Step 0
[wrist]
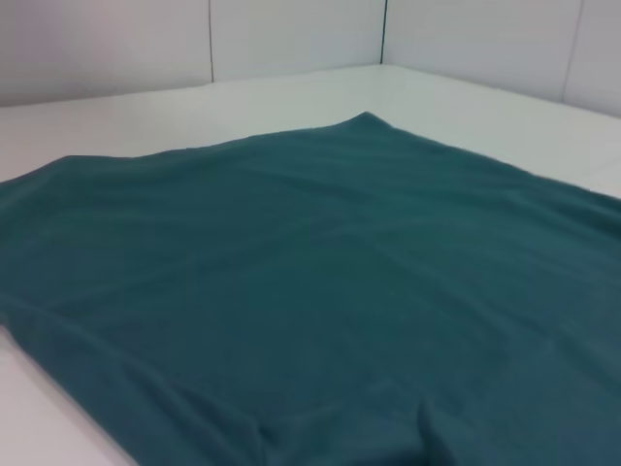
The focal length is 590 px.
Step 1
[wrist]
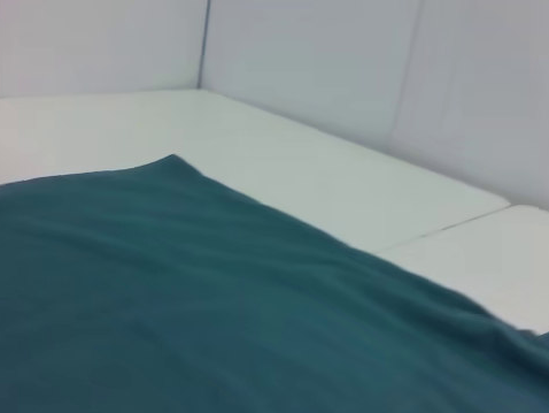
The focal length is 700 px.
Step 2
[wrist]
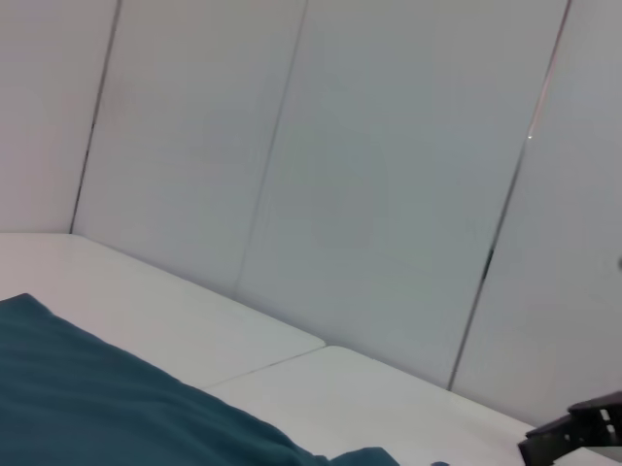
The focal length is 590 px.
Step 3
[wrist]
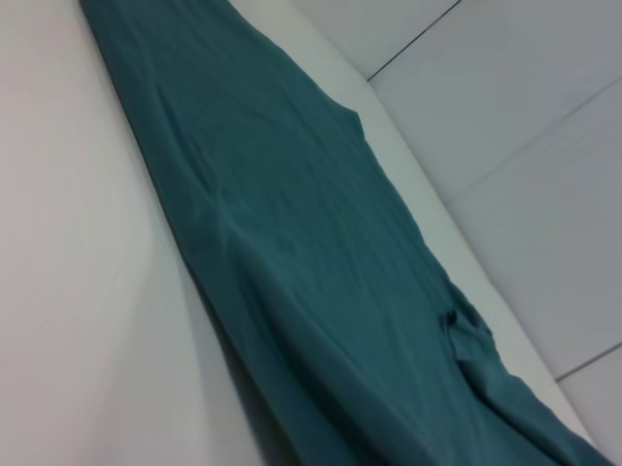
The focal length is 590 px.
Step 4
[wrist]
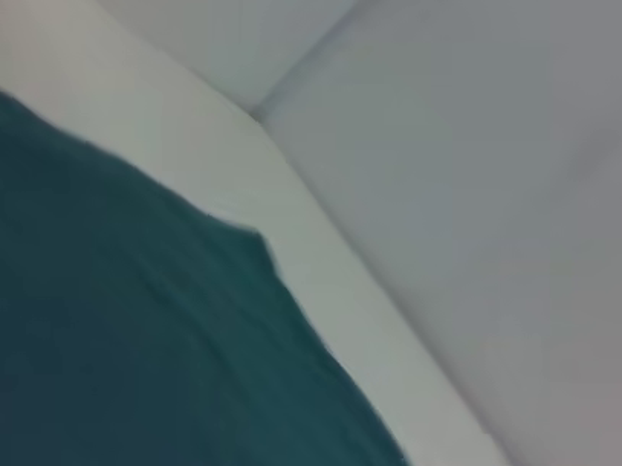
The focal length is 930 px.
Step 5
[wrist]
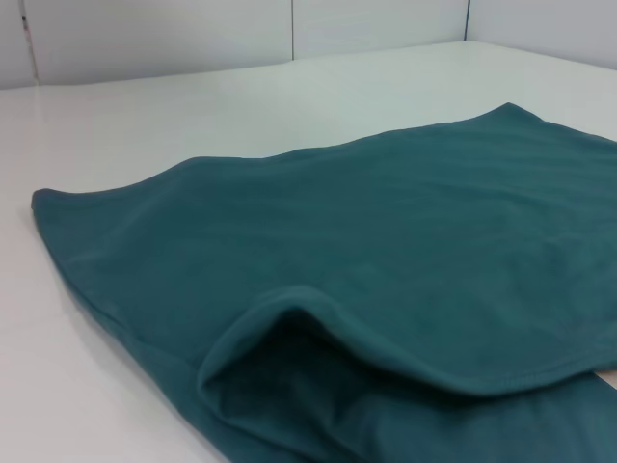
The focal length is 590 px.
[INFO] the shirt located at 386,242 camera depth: 0.406m.
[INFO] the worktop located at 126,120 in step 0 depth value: 0.766m.
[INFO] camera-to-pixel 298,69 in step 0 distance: 1.078m.
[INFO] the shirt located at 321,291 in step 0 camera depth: 0.395m.
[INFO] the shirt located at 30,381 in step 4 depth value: 0.379m.
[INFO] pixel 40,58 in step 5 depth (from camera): 0.806m.
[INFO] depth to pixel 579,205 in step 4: 1.031m.
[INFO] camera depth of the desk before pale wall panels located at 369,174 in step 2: 0.889m.
